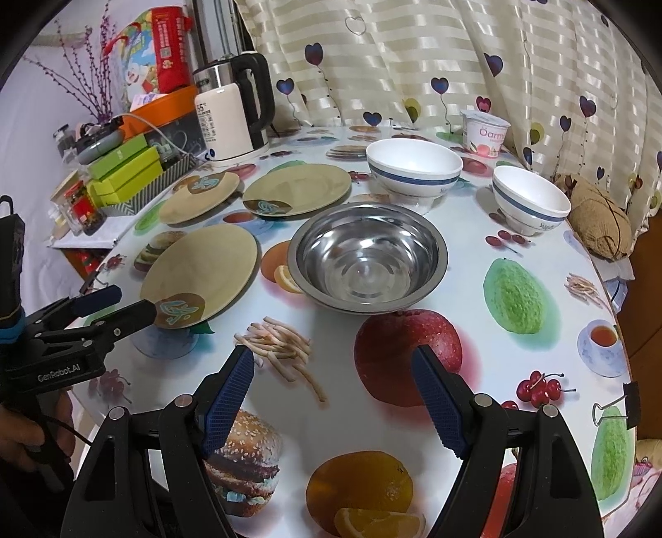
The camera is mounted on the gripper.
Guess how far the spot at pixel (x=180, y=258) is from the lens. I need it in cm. 27.2 cm
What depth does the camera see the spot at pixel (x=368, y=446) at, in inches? 5.4 in
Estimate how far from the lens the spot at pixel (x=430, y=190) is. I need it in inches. 9.3 in
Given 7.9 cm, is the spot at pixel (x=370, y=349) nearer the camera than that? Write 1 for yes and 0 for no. 0
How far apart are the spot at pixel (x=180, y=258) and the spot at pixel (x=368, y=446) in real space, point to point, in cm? 28.1 cm
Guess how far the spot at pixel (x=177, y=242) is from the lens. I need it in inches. 11.2 in
